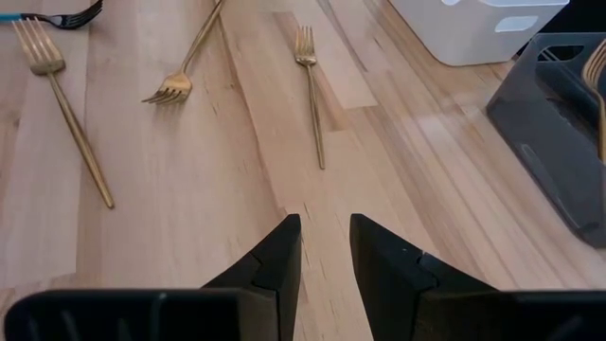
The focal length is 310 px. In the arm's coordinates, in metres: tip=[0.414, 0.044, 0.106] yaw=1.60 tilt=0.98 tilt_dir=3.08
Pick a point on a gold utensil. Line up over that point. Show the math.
Gold utensil: pixel (44, 58)
Going straight down, the gripper lands at: (294, 301)
Gap right in the picture ≈ -0.234 m
Gap up in the picture ≈ 0.197 m
Picture right, in the arm's axes = (cos(yaw), sin(yaw)) = (cos(1.60), sin(1.60)) = (-0.029, 1.000)
Picture up, in the arm's axes = (-sin(yaw), cos(yaw)) = (-1.000, -0.029)
Move = gap right · picture right + gap up · picture up = -0.234 · (-0.029, 1.000) + 0.197 · (-1.000, -0.029) = (-0.190, -0.240) m
Target = tip + move = (0.414, 0.044) + (-0.190, -0.240) = (0.224, -0.196) m
Distance to move = √((-0.190)² + (-0.240)²) = 0.306 m
Lined up before the move (within 0.02 m)? 0.306 ≥ 0.02, so no
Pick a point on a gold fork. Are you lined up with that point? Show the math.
Gold fork: pixel (306, 58)
Going straight down, the gripper lands at: (294, 301)
Gap right in the picture ≈ 0.007 m
Gap up in the picture ≈ 0.256 m
Picture right, in the arm's axes = (cos(yaw), sin(yaw)) = (cos(1.60), sin(1.60)) = (-0.029, 1.000)
Picture up, in the arm's axes = (-sin(yaw), cos(yaw)) = (-1.000, -0.029)
Move = gap right · picture right + gap up · picture up = 0.007 · (-0.029, 1.000) + 0.256 · (-1.000, -0.029) = (-0.256, 0.000) m
Target = tip + move = (0.414, 0.044) + (-0.256, 0.000) = (0.158, 0.044) m
Distance to move = √((-0.256)² + 0.000²) = 0.256 m
Lined up (within 0.02 m)? 0.256 ≥ 0.02, so no
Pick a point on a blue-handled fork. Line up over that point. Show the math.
Blue-handled fork: pixel (66, 22)
Going straight down, the gripper lands at: (294, 301)
Gap right in the picture ≈ -0.241 m
Gap up in the picture ≈ 0.257 m
Picture right, in the arm's axes = (cos(yaw), sin(yaw)) = (cos(1.60), sin(1.60)) = (-0.029, 1.000)
Picture up, in the arm's axes = (-sin(yaw), cos(yaw)) = (-1.000, -0.029)
Move = gap right · picture right + gap up · picture up = -0.241 · (-0.029, 1.000) + 0.257 · (-1.000, -0.029) = (-0.250, -0.248) m
Target = tip + move = (0.414, 0.044) + (-0.250, -0.248) = (0.164, -0.204) m
Distance to move = √((-0.250)² + (-0.248)²) = 0.352 m
Lined up before the move (within 0.02 m)? 0.352 ≥ 0.02, so no
